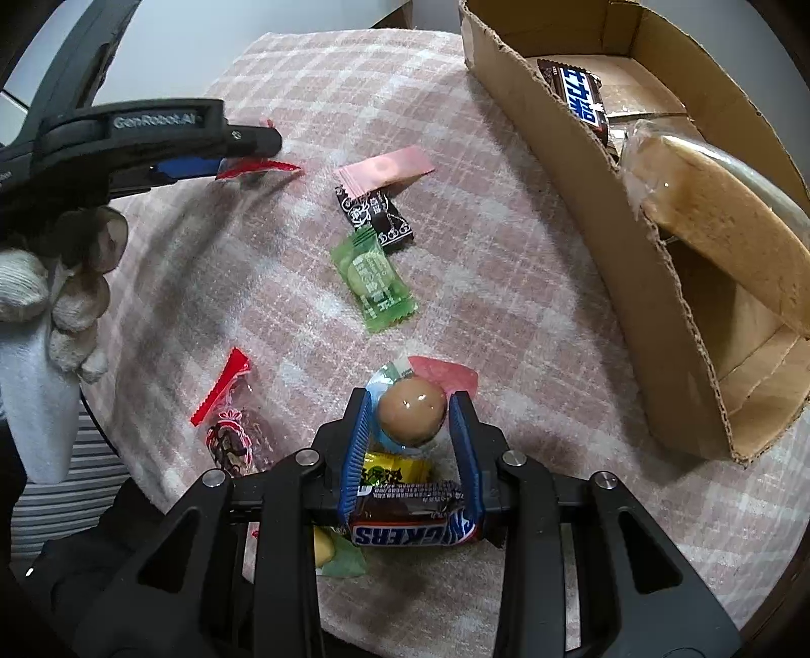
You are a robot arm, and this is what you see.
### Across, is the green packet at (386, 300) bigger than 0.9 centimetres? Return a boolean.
true

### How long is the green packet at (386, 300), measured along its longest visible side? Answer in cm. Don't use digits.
five centimetres

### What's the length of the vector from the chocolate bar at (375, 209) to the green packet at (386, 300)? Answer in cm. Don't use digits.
four centimetres

